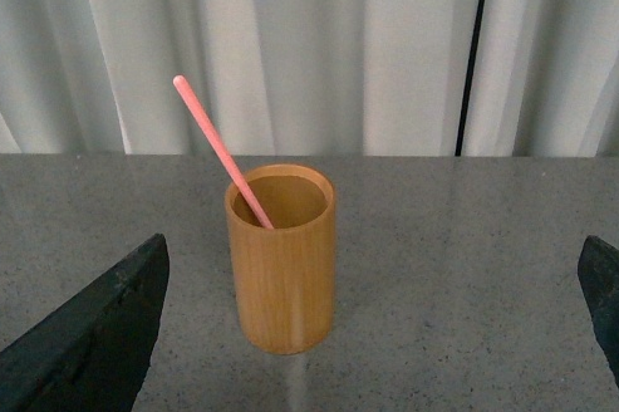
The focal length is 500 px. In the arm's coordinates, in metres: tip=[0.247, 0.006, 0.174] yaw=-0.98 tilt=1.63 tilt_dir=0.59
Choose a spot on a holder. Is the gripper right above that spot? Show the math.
Holder: pixel (283, 269)
Spot straight below the gripper: below the picture
Gap right in the picture ≈ -0.041 m
Gap up in the picture ≈ 0.184 m
Picture right, in the arm's axes = (cos(yaw), sin(yaw)) = (cos(-0.98), sin(-0.98)) = (0.557, -0.830)
Picture up, in the arm's axes = (-sin(yaw), cos(yaw)) = (0.830, 0.557)
Move = gap right × picture right + gap up × picture up = -0.041 × (0.557, -0.830) + 0.184 × (0.830, 0.557) = (0.130, 0.137) m
Target = tip + move = (0.247, 0.006) + (0.130, 0.137) = (0.377, 0.143) m
Length of the move = √(0.130² + 0.137²) = 0.189 m
Lined up (within 0.02 m)? 0.189 ≥ 0.02, so no
